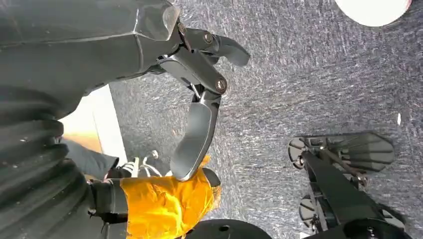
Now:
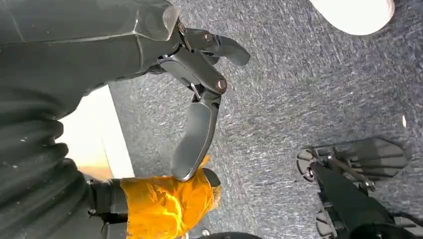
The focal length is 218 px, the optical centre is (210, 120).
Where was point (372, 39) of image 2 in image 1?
[382, 32]
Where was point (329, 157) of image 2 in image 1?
[321, 148]
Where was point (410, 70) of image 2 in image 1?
[414, 69]
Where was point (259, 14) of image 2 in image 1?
out of view
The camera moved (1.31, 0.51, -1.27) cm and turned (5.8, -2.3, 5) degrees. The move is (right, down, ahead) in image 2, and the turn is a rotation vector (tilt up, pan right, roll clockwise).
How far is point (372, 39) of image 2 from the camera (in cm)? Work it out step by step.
In image 1: (382, 32)
Lens distortion: small
Without the rotation = (382, 32) rotated by (-5.8, 2.3, -5) degrees = (382, 40)
Shift in x = 382 − 372 = 10 px
Pixels from centre = 382 − 210 = 172 px
Depth = (focal length × move right − pixels from centre × move ahead) / shift = (218 × 1.31 − 172 × (-1.27)) / 10 = (285.58 − (-218.44)) / 10 = 504.02 / 10 = 50.4 cm
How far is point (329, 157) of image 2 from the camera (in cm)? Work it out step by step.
In image 1: (321, 148)
Lens distortion: small
Without the rotation = (321, 148) rotated by (-5.8, 2.3, -5) degrees = (337, 161)
Shift in x = 337 − 329 = 8 px, too small to triangulate
Depth by eye ≈ 59.6 cm
